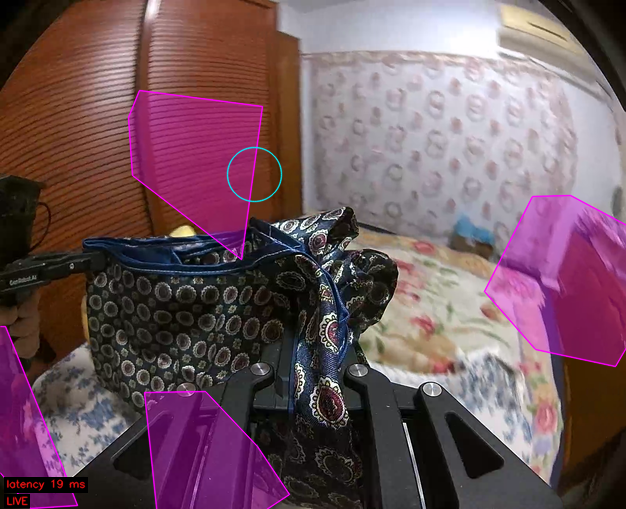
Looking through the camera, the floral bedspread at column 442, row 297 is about 0.8 m away.
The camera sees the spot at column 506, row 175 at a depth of 1.2 m.
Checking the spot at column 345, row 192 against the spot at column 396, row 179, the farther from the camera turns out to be the spot at column 345, row 192.
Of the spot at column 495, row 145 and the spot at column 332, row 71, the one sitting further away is the spot at column 332, row 71.
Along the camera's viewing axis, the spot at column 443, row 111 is 1.3 m out.
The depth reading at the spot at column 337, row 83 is 1.7 m.
